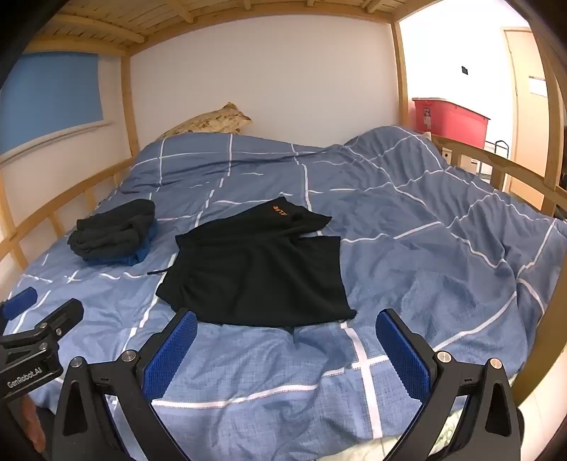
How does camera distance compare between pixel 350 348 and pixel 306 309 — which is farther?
pixel 306 309

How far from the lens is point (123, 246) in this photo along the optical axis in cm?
39.8

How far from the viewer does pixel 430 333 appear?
8.00 inches

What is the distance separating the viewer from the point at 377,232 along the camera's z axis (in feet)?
1.480

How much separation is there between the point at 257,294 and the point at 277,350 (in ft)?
0.360

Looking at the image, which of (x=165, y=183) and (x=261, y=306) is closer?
(x=261, y=306)

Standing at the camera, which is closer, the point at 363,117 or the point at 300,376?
the point at 300,376

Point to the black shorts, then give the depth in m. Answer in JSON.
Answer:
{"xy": [255, 270], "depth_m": 0.377}

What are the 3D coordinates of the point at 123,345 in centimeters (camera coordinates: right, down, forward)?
(-23.0, 14.4, 22.0)

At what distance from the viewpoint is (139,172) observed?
0.852 m

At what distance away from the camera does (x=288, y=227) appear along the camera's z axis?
486 mm

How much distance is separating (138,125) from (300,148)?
118.2 cm

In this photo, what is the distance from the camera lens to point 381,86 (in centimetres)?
106.1

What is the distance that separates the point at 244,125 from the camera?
0.931 metres

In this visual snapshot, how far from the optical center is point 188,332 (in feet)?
0.309

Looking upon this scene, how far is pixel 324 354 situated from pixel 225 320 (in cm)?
14.3

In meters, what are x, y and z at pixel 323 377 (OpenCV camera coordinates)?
(0.036, 0.127, 0.178)

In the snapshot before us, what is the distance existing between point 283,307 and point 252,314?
1.77 inches
